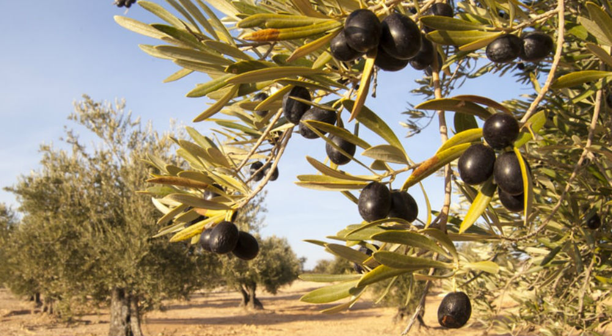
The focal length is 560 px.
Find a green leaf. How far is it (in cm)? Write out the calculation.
Pixel: (274, 74)
Edge pixels: (227, 80), (324, 71)
Size in pixels = √((324 - 227)² + (80 - 71)²) = 97 px
True size ≈ 5.0 cm
Depth = focal length · true size / size in pixels = 560 · 5.0 / 97 = 28.9 cm
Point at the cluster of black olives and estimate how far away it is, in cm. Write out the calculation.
Pixel: (499, 165)
Edge pixels: (489, 116), (506, 208)
Size in pixels = √((506 - 489)² + (208 - 116)²) = 94 px
True size ≈ 4.5 cm
Depth = focal length · true size / size in pixels = 560 · 4.5 / 94 = 26.8 cm
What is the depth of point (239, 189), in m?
0.394
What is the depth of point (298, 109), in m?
0.344
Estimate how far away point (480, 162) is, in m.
0.268
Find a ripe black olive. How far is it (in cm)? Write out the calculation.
Pixel: (400, 36)
Edge pixels: (391, 14), (409, 58)
Size in pixels = √((409 - 391)² + (58 - 14)²) = 48 px
True size ≈ 2.4 cm
Depth = focal length · true size / size in pixels = 560 · 2.4 / 48 = 28.0 cm
